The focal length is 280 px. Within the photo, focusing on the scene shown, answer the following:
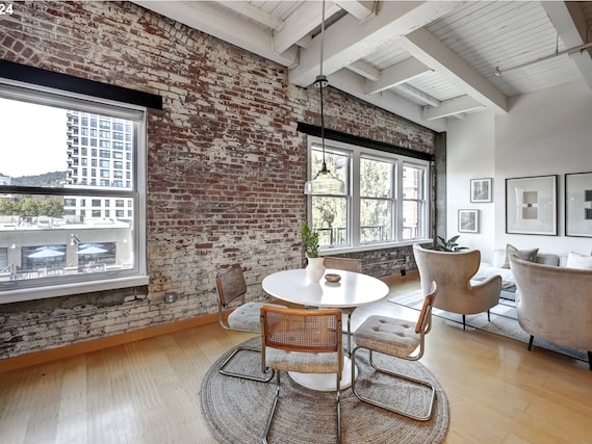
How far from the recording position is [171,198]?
3176 millimetres

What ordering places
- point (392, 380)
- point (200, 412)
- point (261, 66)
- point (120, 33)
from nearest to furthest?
point (200, 412) → point (392, 380) → point (120, 33) → point (261, 66)

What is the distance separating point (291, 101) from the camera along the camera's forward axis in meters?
4.15

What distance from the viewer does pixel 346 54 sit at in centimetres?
335

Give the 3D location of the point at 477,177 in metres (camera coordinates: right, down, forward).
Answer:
(3.90, -0.96, 5.94)

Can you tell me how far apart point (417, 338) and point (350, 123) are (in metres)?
3.87

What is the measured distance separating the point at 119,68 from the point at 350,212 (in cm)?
381

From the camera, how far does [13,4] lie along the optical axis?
243 centimetres

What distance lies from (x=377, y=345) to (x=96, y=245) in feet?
9.45

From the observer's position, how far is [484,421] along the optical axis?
1.89m

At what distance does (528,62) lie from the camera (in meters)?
3.72

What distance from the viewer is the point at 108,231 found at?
296cm

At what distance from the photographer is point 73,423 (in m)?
1.85

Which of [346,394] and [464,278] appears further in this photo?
[464,278]

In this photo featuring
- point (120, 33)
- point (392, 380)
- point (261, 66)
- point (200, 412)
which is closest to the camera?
point (200, 412)

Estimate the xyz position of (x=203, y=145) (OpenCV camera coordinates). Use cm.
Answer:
(-111, -93, 336)

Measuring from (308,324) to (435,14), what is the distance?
3082 millimetres

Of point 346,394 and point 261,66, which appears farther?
point 261,66

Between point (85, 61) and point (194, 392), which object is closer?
point (194, 392)

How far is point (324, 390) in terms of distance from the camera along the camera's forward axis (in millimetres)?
2177

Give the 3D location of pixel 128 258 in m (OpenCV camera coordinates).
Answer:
(-1.84, 0.40, 3.07)

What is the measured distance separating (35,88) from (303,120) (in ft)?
9.97

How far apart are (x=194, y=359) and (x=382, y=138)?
490cm
